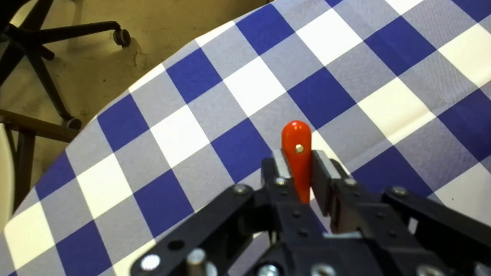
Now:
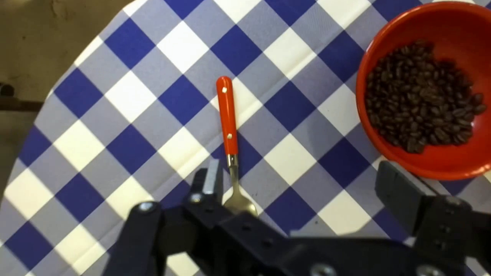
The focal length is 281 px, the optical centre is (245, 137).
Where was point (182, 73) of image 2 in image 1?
[247, 116]
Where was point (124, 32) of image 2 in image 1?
[190, 62]
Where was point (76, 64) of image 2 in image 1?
[129, 90]
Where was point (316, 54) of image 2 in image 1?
[435, 116]
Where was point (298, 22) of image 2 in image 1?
[409, 72]
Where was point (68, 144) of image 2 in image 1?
[92, 181]
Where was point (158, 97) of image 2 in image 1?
[212, 141]
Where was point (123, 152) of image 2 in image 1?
[152, 204]
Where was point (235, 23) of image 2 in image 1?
[324, 66]
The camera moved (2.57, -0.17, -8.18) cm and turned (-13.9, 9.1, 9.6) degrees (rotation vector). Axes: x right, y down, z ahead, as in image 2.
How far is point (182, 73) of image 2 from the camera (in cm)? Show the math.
Match in image 1: (247, 116)
Lens distortion: small
With the camera's turn undone = (247, 116) rotated by (13.9, -9.1, -9.6) degrees = (191, 48)
Parallax in y = 48 - 73 = -25 px
Pixels from centre = 48 - 137 = -89 px
Depth = (focal length * move down - pixels from centre * move ahead) / parallax = (281 * (-0.17) - (-89) * (-8.18)) / (-25) = (-47.77 - 728.02) / (-25) = -775.79 / (-25) = 31.0 cm
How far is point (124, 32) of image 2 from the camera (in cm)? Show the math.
Match in image 1: (190, 62)
Lens distortion: small
With the camera's turn undone = (190, 62) rotated by (13.9, -9.1, -9.6) degrees = (113, -7)
Parallax in y = -7 - 32 = -39 px
Pixels from centre = -7 - 137 = -144 px
Depth = (focal length * move down - pixels from centre * move ahead) / parallax = (281 * (-0.17) - (-144) * (-8.18)) / (-39) = (-47.77 - 1177.92) / (-39) = -1225.69 / (-39) = 31.4 cm
